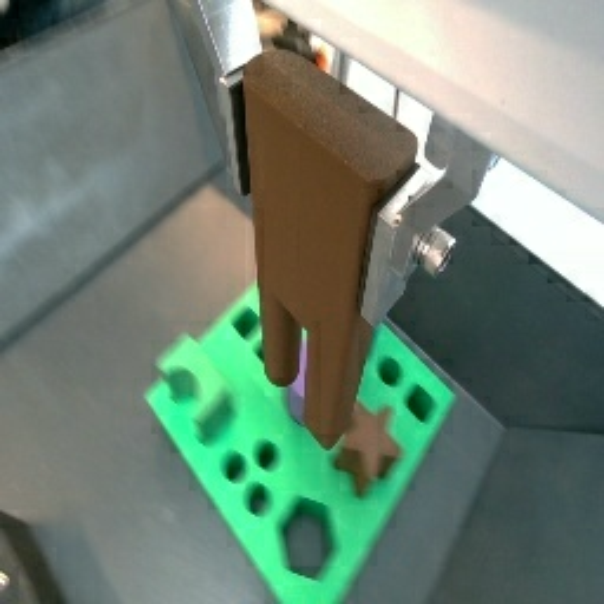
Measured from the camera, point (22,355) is 442 mm away.
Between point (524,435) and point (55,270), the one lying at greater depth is point (55,270).
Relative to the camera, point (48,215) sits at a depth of 467 mm.
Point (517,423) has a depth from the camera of 417 mm.
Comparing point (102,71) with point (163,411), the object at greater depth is point (102,71).
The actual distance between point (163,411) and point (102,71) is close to 371 mm.
